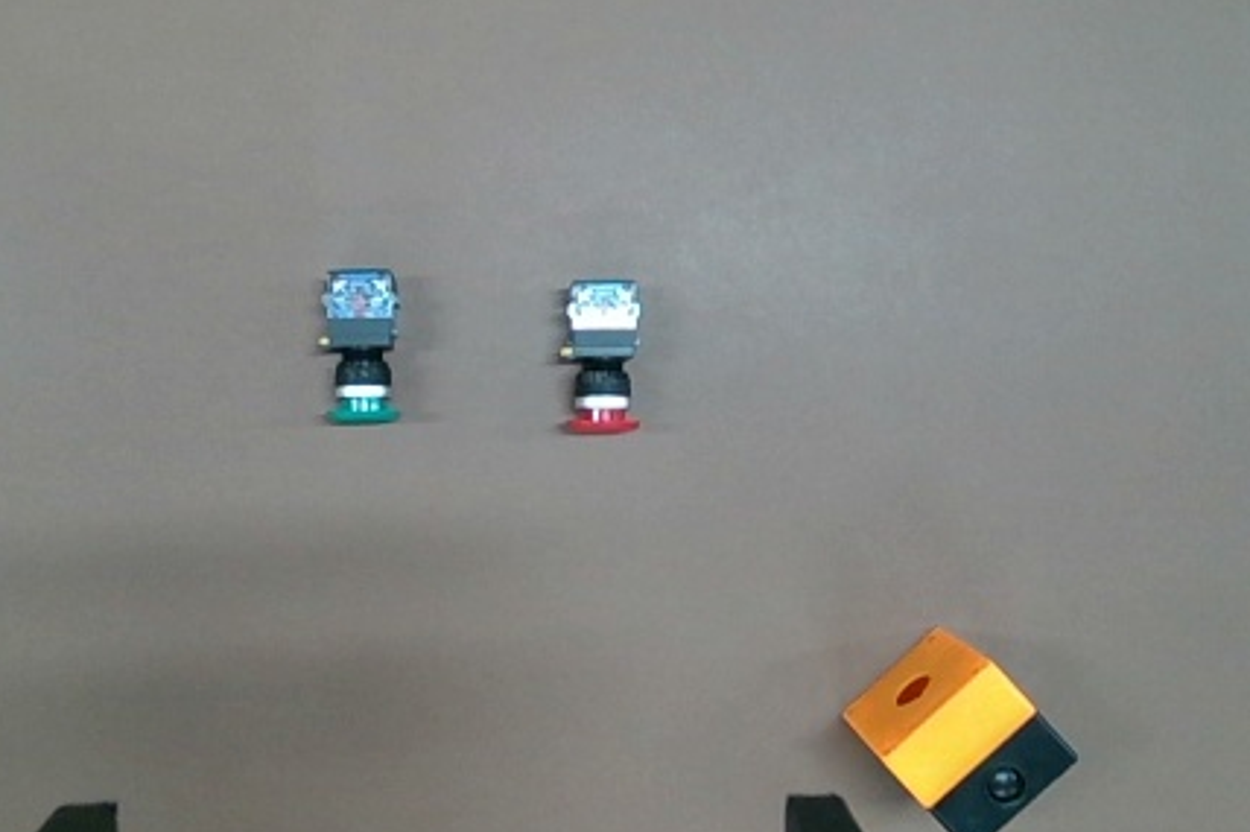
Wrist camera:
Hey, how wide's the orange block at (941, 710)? About 7.0 centimeters.
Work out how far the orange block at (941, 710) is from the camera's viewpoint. About 53.8 centimeters.
